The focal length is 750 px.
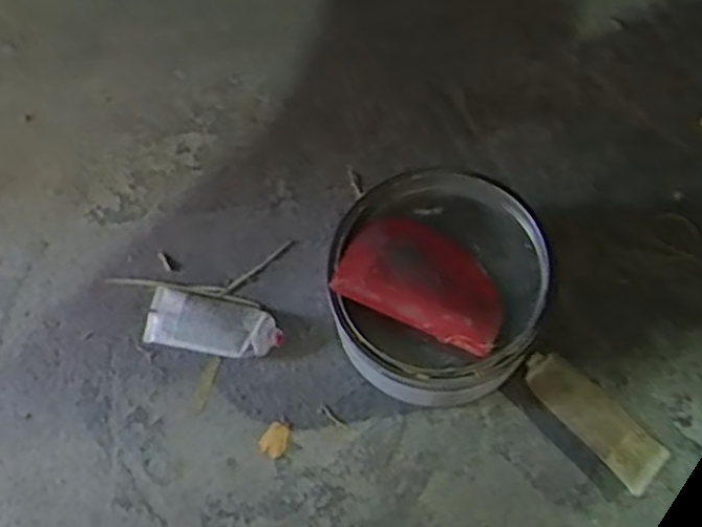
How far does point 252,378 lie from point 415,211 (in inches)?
7.23

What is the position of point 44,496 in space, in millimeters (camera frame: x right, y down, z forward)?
(-233, 177, 568)

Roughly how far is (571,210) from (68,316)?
42.1cm

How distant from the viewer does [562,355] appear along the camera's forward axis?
0.554 metres

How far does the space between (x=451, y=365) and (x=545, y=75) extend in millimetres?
313

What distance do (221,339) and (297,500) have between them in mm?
133

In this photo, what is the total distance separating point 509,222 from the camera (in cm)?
51.8

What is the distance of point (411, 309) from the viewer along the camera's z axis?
0.493m

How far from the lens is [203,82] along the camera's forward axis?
0.671 meters

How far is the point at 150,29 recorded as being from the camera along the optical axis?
692 millimetres

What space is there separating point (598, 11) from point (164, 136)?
40.4cm

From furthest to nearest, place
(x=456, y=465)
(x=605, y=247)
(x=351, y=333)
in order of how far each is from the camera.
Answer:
(x=605, y=247) → (x=456, y=465) → (x=351, y=333)

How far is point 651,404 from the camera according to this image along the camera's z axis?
1.790 ft

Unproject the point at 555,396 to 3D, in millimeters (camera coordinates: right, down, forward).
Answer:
(147, 96, 539)

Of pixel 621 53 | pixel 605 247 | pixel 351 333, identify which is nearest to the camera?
pixel 351 333

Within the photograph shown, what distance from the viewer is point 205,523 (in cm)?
54.8

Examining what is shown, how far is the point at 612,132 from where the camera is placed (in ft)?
2.077

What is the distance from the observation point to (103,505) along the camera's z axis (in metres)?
0.562

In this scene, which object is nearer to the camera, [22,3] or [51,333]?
[51,333]

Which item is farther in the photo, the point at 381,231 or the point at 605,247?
the point at 605,247

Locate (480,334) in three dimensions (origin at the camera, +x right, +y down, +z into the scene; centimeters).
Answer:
(8.3, 4.5, 48.0)

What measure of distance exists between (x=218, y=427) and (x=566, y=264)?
0.302 meters

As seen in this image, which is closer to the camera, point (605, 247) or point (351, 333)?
point (351, 333)
